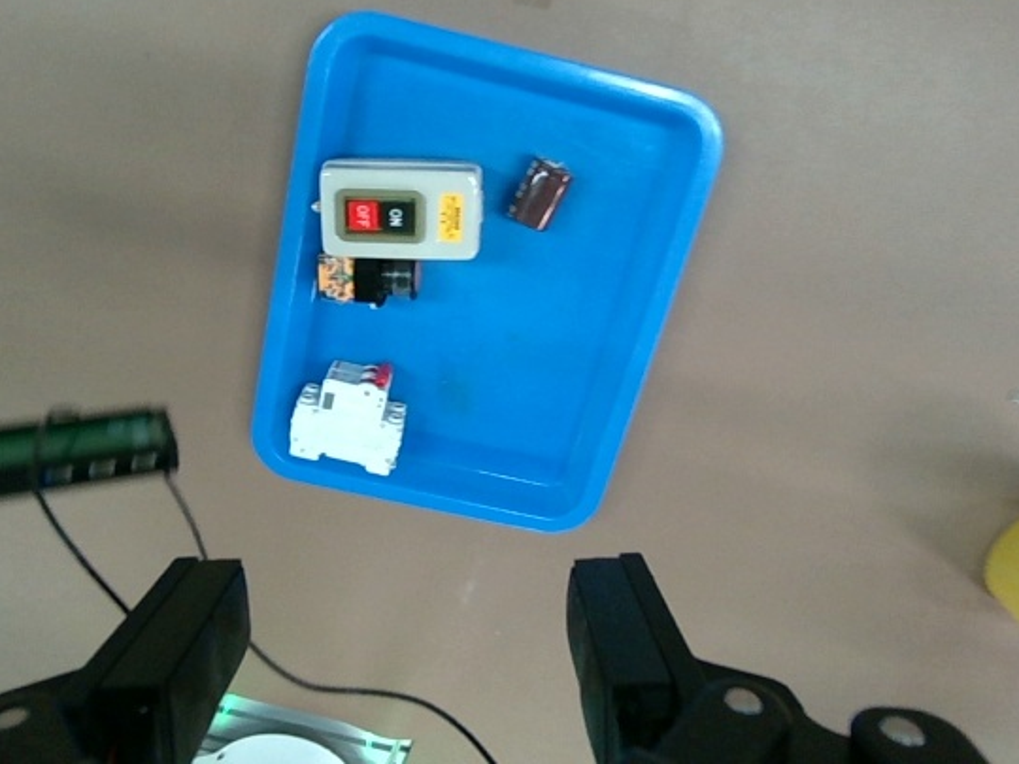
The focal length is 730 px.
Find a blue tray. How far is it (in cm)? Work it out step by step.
Position in the image: (521, 348)
Edges: (423, 507), (528, 51)
Size in the image = sqrt((528 - 423)^2 + (507 - 51)^2) = 468 px
Real size: about 33.0 cm
Depth = focal length * real size / size in the image = 730 * 33.0 / 468 = 51.5 cm
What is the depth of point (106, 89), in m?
0.48
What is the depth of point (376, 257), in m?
0.46
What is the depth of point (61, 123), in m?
0.49
